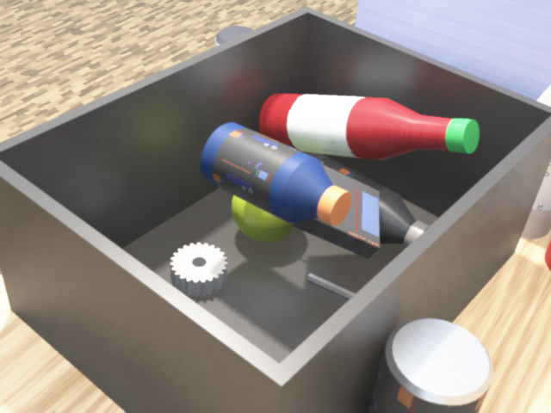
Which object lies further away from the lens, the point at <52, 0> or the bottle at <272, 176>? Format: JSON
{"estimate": "point at <52, 0>"}
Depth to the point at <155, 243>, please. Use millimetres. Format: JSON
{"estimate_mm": 707}
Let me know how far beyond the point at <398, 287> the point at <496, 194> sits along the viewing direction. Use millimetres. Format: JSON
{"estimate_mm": 90}
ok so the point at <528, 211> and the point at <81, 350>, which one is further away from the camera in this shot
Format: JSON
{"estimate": "point at <528, 211>"}
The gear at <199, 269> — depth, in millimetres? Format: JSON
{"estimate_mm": 654}
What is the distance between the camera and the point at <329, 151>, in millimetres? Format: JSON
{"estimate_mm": 712}
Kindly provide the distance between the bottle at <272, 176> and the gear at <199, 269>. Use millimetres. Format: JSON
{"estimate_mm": 135}
